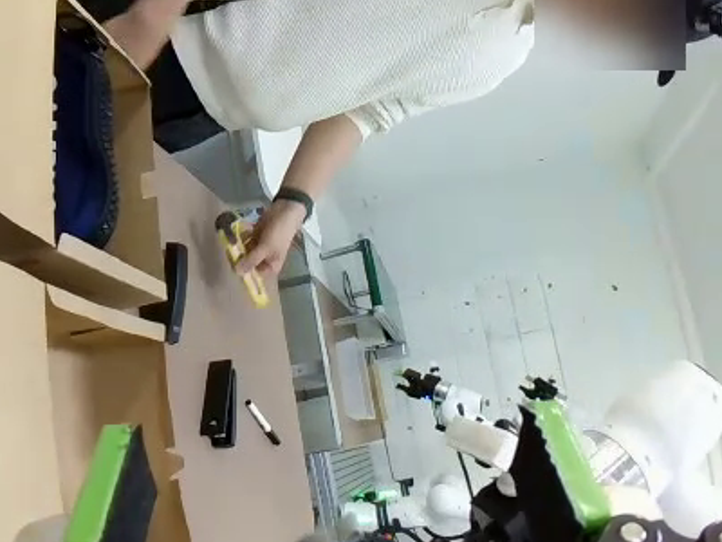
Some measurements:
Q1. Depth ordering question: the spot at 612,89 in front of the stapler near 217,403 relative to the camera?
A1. No

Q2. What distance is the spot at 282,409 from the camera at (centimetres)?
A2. Approximately 116.7 cm

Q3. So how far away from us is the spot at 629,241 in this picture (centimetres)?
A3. Approximately 379.9 cm

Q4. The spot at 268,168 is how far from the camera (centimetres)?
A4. Approximately 150.4 cm

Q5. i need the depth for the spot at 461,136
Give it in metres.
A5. Approximately 3.676 m

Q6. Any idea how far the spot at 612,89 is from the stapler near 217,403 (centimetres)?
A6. Approximately 327.4 cm

